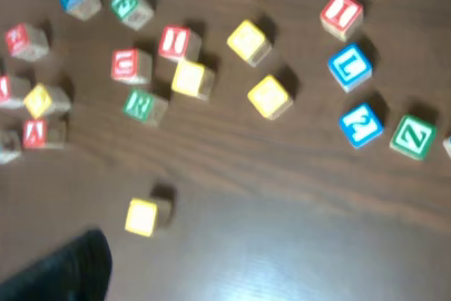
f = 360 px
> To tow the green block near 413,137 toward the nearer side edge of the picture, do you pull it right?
yes
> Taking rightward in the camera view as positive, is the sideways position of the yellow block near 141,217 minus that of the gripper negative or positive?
negative
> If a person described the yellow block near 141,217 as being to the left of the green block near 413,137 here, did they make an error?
no
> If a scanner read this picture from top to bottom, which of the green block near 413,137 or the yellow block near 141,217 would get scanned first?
the green block
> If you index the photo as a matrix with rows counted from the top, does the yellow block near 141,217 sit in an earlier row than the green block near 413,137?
no
